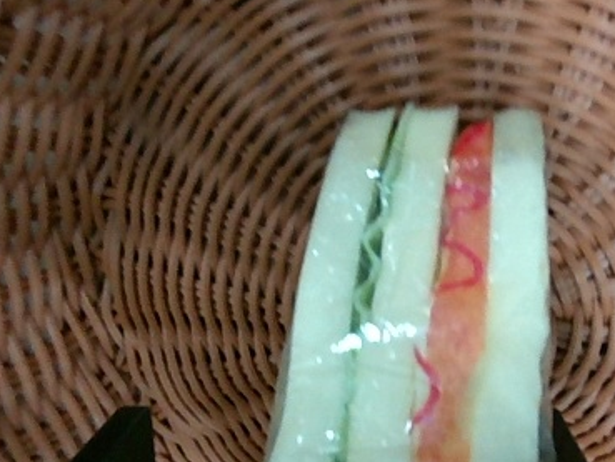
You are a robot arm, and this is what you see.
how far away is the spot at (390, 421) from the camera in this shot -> I'd estimate 119mm.
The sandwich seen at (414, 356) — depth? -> Its depth is about 122mm.
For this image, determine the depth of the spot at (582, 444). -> Somewhere near 180mm.
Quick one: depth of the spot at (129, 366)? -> I'd say 210mm.
